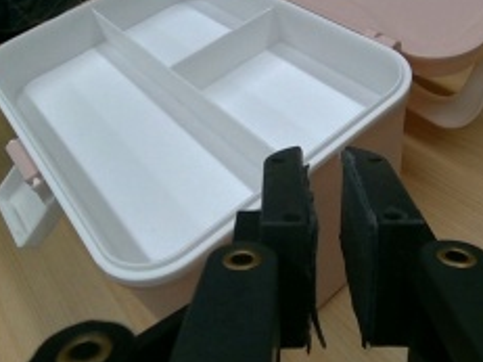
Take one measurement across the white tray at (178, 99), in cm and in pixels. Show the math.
Real size ≈ 15.5 cm
Edges: (50, 185), (317, 17)
Apparent size = √((317 − 50)² + (185 − 17)²) = 315 px
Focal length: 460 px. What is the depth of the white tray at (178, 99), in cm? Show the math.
Distance from the camera = focal length × real size ÷ apparent size = 460 × 15.5 ÷ 315 = 22.6 cm
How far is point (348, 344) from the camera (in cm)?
25.4
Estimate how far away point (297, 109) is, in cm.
23.7
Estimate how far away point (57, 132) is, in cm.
25.3
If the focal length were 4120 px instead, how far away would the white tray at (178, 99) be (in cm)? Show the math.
Distance from the camera = focal length × real size ÷ apparent size = 4120 × 15.5 ÷ 315 = 202.7 cm
